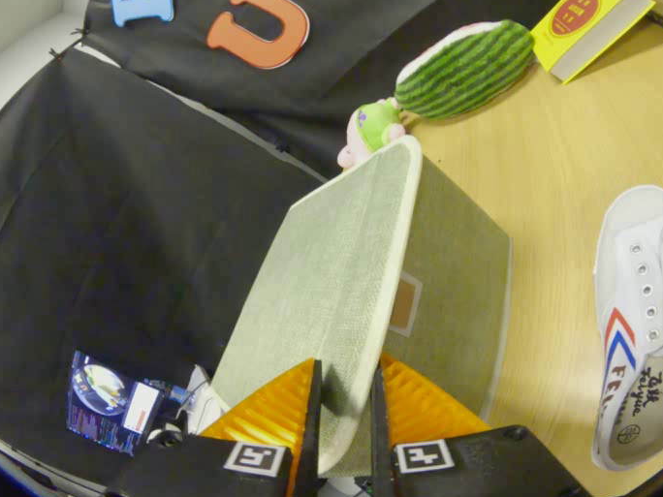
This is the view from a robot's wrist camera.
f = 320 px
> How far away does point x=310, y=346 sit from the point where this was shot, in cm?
17 cm
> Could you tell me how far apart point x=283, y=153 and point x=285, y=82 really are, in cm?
37 cm
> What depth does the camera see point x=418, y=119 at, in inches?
26 in
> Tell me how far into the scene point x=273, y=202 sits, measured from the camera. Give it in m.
1.15 m
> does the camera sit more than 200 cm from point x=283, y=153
no
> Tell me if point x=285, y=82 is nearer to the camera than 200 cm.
yes
